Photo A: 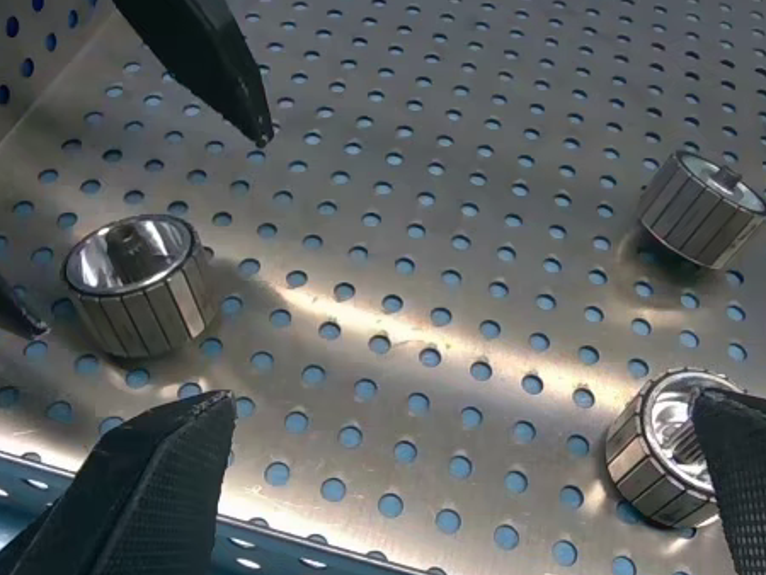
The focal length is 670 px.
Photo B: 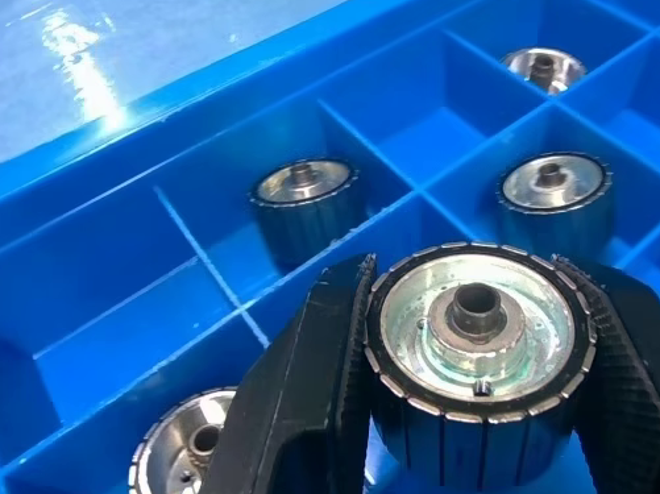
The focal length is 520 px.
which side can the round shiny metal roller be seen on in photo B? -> right
